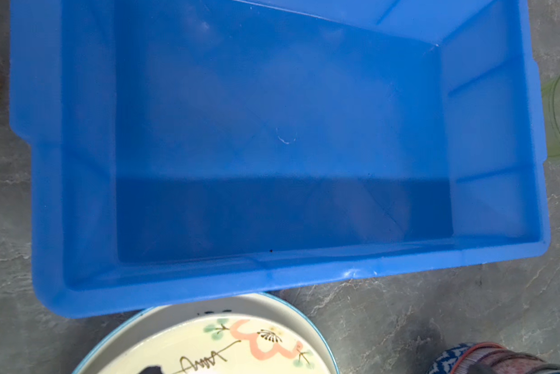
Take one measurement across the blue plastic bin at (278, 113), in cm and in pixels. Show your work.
Actual span ≈ 37.6 cm
Edges: (18, 134), (539, 84)
Span in the image = √((539 - 18)² + (134 - 84)²) = 523 px
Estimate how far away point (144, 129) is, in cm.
23.8
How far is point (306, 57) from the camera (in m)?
0.29
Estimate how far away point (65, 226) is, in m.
0.14
